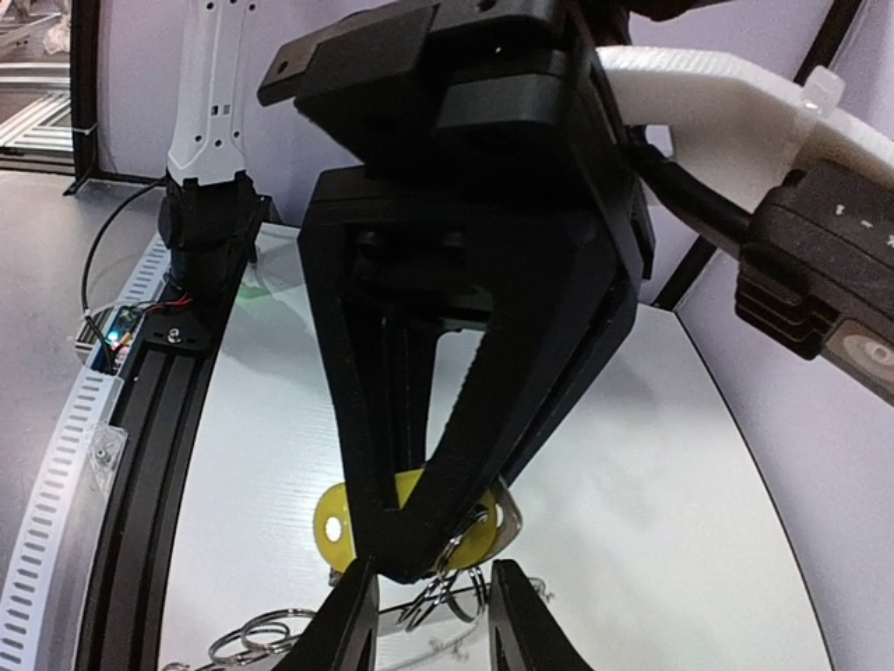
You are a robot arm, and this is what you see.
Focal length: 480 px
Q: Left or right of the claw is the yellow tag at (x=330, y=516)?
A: Left
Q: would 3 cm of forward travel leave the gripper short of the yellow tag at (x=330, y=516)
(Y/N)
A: N
